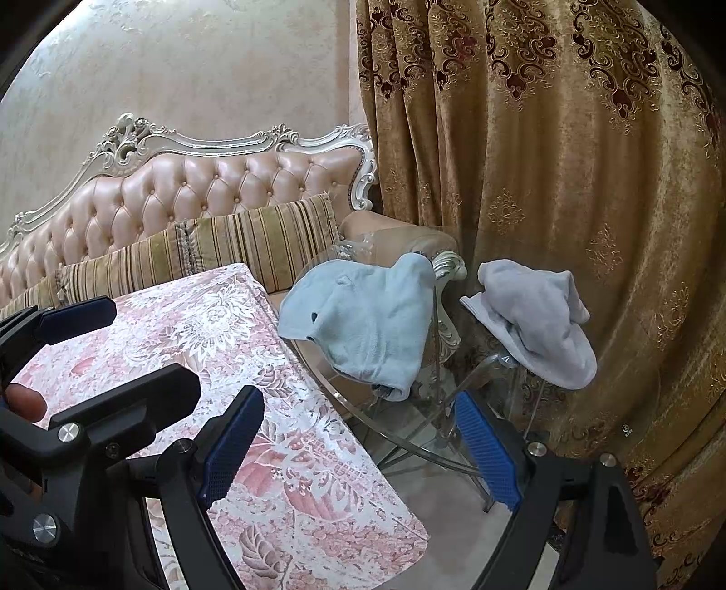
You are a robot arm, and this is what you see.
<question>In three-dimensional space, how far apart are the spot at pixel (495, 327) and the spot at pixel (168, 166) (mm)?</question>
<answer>1189</answer>
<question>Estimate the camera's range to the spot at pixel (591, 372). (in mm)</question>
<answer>244</answer>
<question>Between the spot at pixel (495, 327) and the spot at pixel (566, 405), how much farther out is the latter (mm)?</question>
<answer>257</answer>
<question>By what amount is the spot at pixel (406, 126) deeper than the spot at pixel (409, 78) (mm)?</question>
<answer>165</answer>
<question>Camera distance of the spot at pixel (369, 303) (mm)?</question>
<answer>310</answer>
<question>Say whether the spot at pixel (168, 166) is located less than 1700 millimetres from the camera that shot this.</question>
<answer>yes</answer>
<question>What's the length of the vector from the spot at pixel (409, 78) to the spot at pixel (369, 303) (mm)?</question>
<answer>916</answer>
